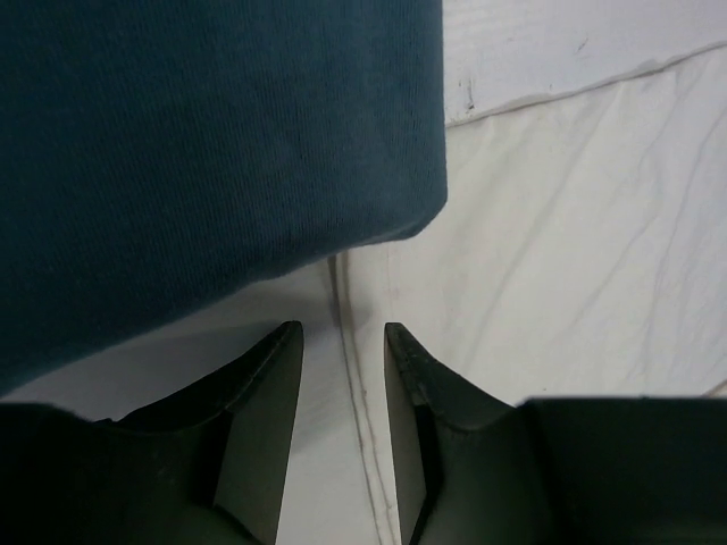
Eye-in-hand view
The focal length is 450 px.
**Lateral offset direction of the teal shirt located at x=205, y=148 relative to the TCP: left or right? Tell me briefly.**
Left, judging by the image.

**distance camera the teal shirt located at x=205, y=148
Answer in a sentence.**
It's about 7.2 centimeters away.

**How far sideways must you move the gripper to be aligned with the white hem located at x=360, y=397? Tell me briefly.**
Roughly 0.6 centimeters right for the white hem located at x=360, y=397.

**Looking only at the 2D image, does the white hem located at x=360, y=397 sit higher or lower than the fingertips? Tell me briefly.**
The white hem located at x=360, y=397 is lower in the 2D image.

